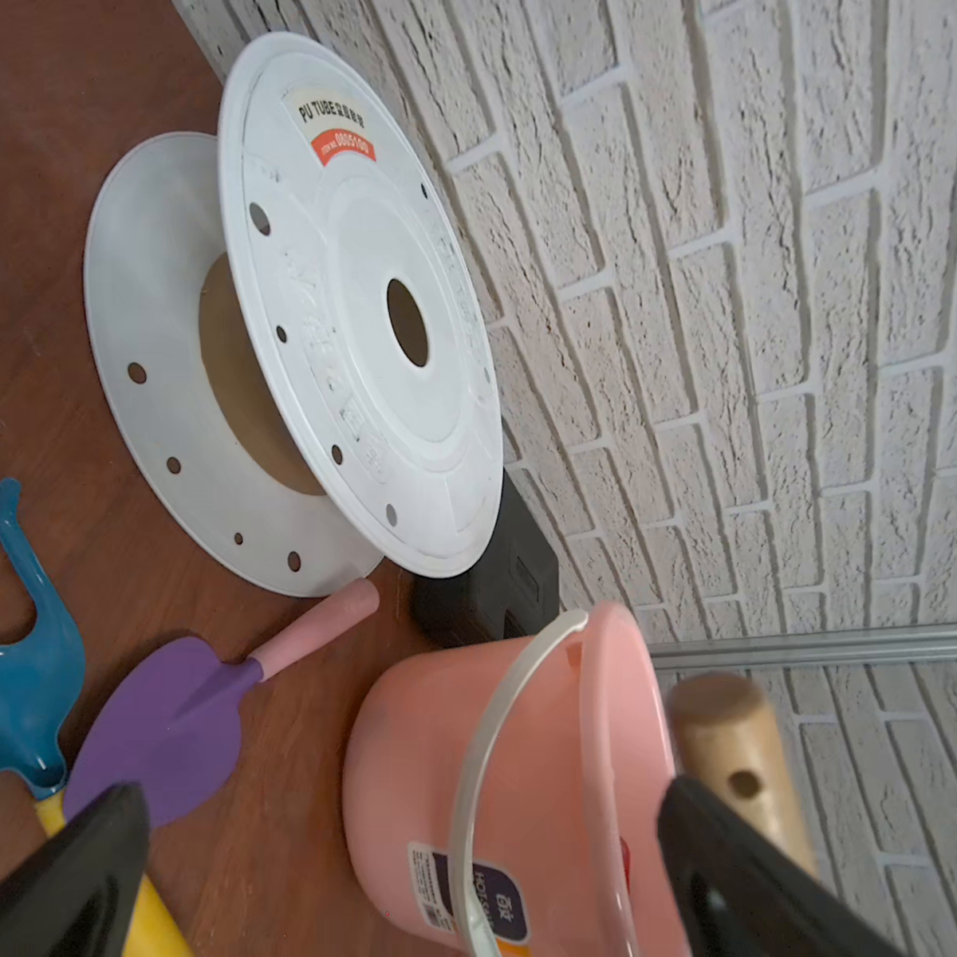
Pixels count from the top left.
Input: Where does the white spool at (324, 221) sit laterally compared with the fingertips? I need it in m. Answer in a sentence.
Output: I need to move sideways to line up with the white spool at (324, 221), and the move is 0.041 metres left.
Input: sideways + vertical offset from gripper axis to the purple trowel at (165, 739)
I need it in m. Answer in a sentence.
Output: The sideways and vertical offset from the gripper's axis to the purple trowel at (165, 739) is 0.111 metres left and 0.120 metres down.
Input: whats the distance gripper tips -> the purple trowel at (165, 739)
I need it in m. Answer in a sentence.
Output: The distance from the fingertips to the purple trowel at (165, 739) is 0.198 metres.
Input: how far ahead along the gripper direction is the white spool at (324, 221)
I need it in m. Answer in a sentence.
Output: The fingertips would draw even with the white spool at (324, 221) after a forward move of 0.240 metres.
